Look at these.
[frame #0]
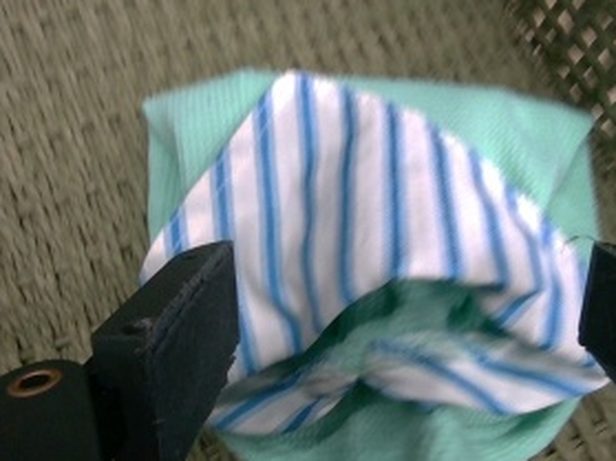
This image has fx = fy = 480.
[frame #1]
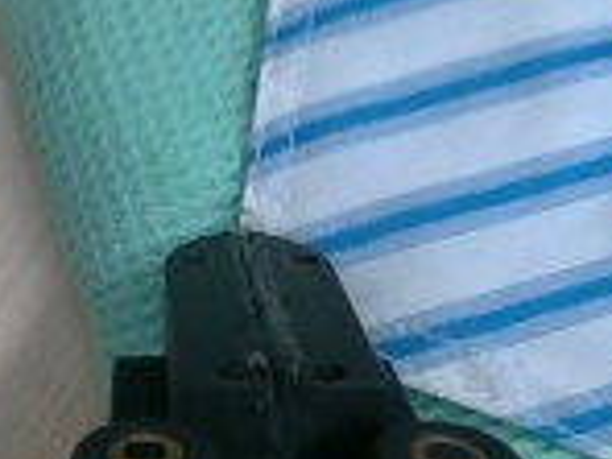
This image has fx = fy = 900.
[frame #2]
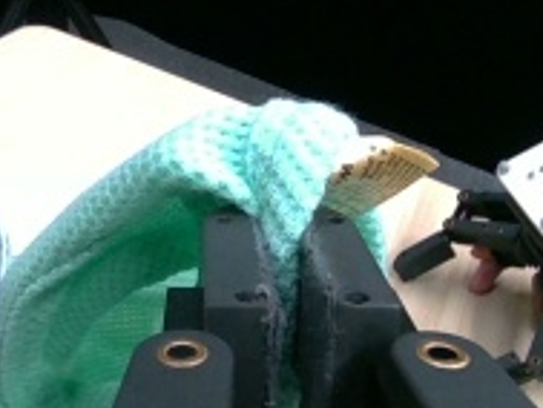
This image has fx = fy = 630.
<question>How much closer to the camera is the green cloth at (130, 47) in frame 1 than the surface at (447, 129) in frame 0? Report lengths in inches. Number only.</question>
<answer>2.2</answer>
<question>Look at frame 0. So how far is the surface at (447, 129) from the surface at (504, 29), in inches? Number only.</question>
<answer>3.5</answer>
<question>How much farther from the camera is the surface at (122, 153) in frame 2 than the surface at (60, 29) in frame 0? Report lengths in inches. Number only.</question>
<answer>11.0</answer>
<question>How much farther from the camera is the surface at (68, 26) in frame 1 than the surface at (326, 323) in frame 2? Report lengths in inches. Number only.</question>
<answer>0.9</answer>
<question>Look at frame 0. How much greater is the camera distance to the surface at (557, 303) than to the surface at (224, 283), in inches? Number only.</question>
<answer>1.2</answer>
